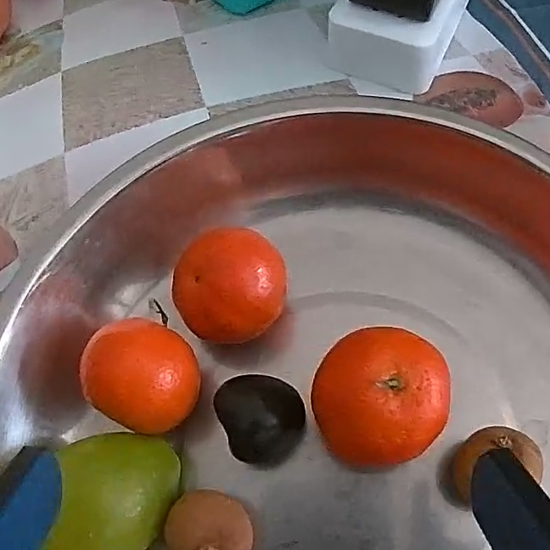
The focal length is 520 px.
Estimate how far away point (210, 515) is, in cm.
13.3
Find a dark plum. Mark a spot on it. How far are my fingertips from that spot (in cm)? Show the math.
Where the fingertips would meet: pixel (266, 451), depth ≈ 12.9 cm
Dark plum: pixel (262, 415), depth ≈ 14.4 cm
Ahead = object depth - fingertip depth = 14.4 - 12.9 = 1.5 cm
Right of the fingertips ≈ -0.1 cm
Down from the fingertips ≈ -0.6 cm
Total distance = √(ahead² + right² + down²) = √(1.5² + (-0.1)² + (-0.6)²) = 1.6 cm
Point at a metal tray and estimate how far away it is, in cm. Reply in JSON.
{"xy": [423, 220], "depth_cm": 17.9}
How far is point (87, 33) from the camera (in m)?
0.251
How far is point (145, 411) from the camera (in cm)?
14.2
